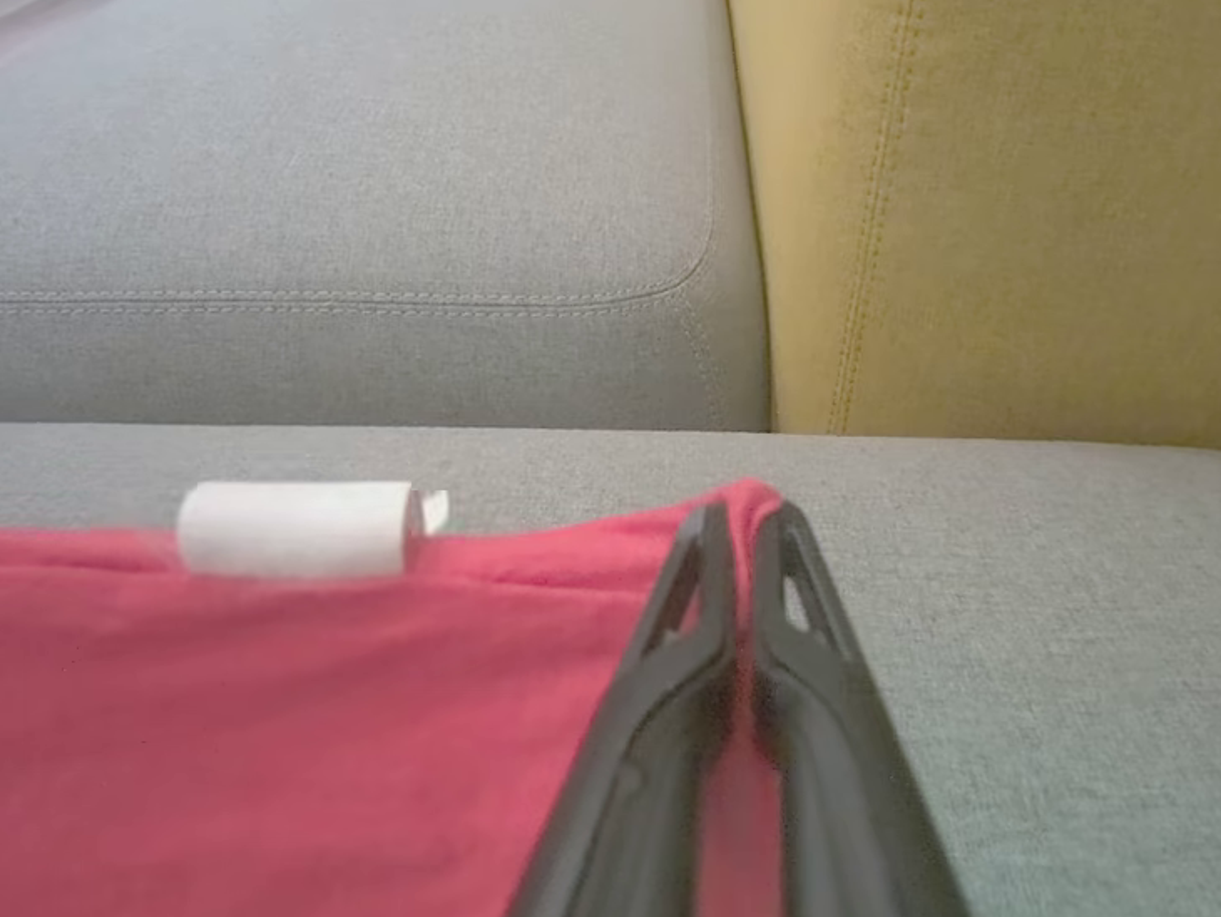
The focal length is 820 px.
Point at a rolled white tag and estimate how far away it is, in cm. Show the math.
Location: (296, 529)
Endpoints: (312, 482), (312, 578)
Span in pixels = 578 - 482 = 96 px
Actual span ~ 2.4 cm
Depth = focal length * actual span / span in pixels = 820 * 2.4 / 96 = 20.5 cm
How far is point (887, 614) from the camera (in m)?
0.22
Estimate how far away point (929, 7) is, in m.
0.28
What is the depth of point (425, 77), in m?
0.52
